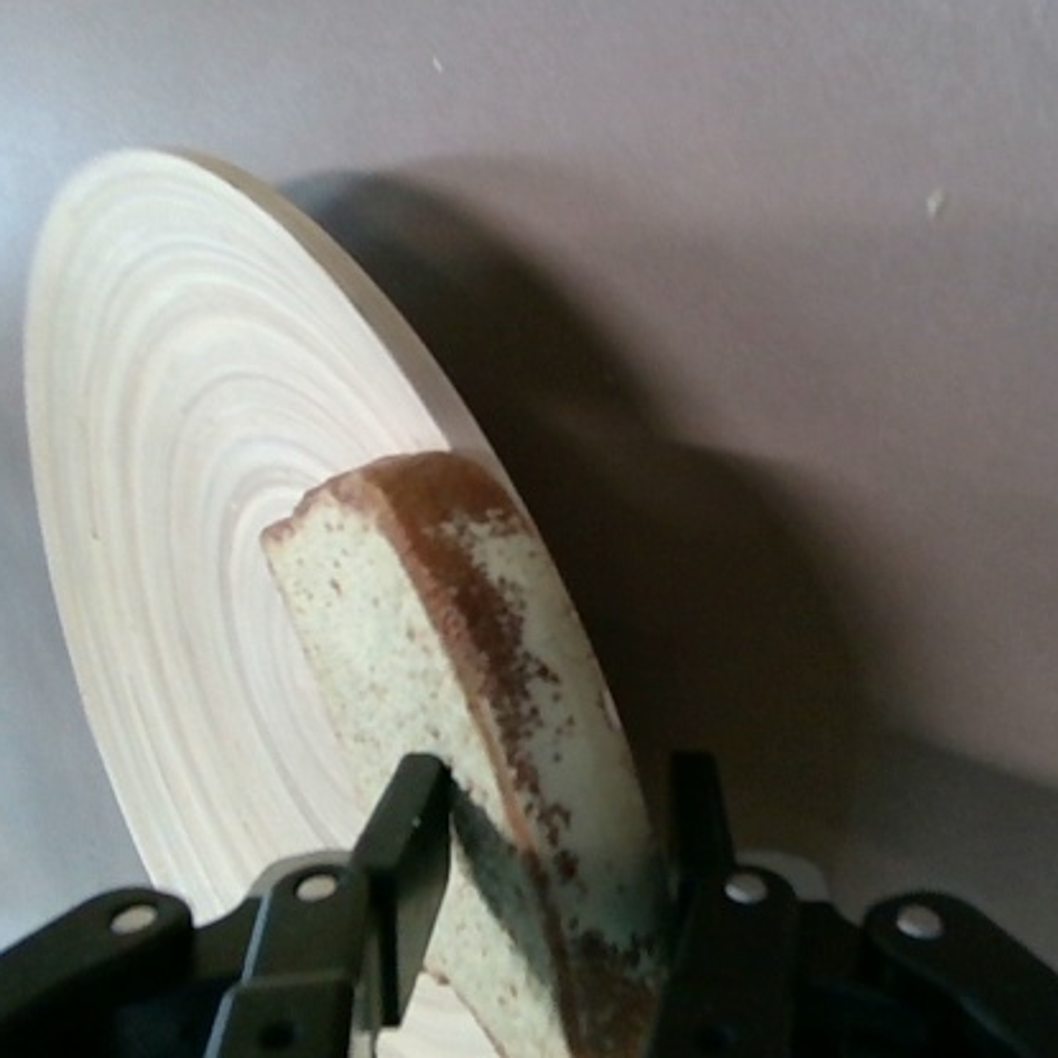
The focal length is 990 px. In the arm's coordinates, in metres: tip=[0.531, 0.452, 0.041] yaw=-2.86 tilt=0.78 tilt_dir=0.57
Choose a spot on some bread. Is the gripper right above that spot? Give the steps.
Bread: at (429, 610)
Where the gripper would land: (561, 809)
Error right in the image ≈ -0.002 m
Error up in the image ≈ 0.044 m
Image right, in the arm's axes = (cos(yaw), sin(yaw)) = (cos(-2.86), sin(-2.86)) = (-0.961, -0.278)
Image up, in the arm's axes = (-sin(yaw), cos(yaw)) = (0.278, -0.961)
Move = error right × image right + error up × image up = -0.002 × (-0.961, -0.278) + 0.044 × (0.278, -0.961) = (0.014, -0.042) m
New position = tip + move = (0.531, 0.452) + (0.014, -0.042) = (0.545, 0.410) m
Length of the move = √(0.014² + (-0.042)²) = 0.044 m
Lined up (within 0.02 m)? 0.044 ≥ 0.02, so no
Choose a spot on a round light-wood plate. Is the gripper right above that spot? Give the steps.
Round light-wood plate: at (220, 363)
Where the gripper would land: (561, 809)
Error right in the image ≈ -0.155 m
Error up in the image ≈ 0.049 m
Image right, in the arm's axes = (cos(yaw), sin(yaw)) = (cos(-2.86), sin(-2.86)) = (-0.961, -0.278)
Image up, in the arm's axes = (-sin(yaw), cos(yaw)) = (0.278, -0.961)
Move = error right × image right + error up × image up = -0.155 × (-0.961, -0.278) + 0.049 × (0.278, -0.961) = (0.163, -0.004) m
New position = tip + move = (0.531, 0.452) + (0.163, -0.004) = (0.694, 0.448) m
Length of the move = √(0.163² + (-0.004)²) = 0.163 m
Lined up (within 0.02 m)? 0.163 ≥ 0.02, so no
